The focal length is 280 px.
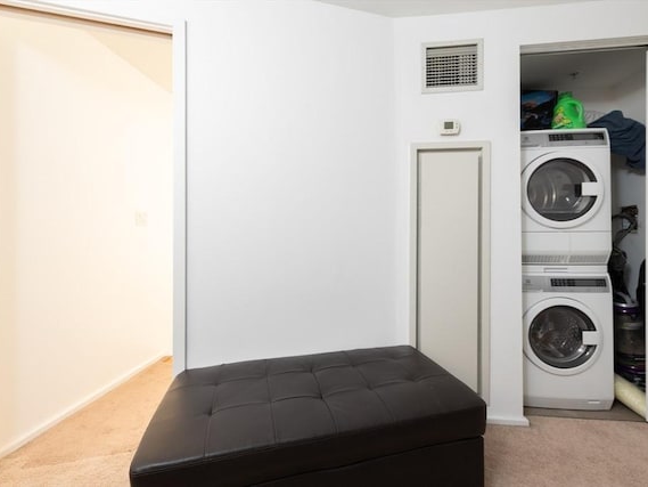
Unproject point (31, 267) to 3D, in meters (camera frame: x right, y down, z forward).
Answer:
(-1.60, 0.13, 1.59)

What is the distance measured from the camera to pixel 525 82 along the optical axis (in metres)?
2.29

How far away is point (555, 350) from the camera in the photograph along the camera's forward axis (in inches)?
70.7

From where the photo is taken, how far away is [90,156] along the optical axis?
6.24 feet

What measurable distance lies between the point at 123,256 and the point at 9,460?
4.03 feet

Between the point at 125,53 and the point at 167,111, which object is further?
the point at 167,111

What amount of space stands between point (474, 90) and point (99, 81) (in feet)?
7.89

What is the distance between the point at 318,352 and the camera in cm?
162

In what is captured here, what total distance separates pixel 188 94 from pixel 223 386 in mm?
1445

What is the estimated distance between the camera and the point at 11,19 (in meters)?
1.49

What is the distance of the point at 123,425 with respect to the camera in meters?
1.66

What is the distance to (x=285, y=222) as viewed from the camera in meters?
1.58

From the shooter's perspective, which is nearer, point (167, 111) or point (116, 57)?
point (116, 57)

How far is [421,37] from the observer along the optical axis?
1.64 metres

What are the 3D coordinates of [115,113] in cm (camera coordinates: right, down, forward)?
(-149, -93, 208)

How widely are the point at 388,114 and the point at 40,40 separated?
199 centimetres

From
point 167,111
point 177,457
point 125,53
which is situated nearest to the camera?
point 177,457

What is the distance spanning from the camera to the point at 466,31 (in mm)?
1613

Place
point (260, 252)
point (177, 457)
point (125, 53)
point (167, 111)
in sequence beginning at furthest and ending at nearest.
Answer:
1. point (167, 111)
2. point (125, 53)
3. point (260, 252)
4. point (177, 457)

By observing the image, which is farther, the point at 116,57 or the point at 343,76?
the point at 116,57

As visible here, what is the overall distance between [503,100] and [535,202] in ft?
2.21

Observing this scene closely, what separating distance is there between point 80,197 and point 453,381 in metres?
2.36

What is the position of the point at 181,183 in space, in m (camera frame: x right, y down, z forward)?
(-0.73, -0.31, 1.49)
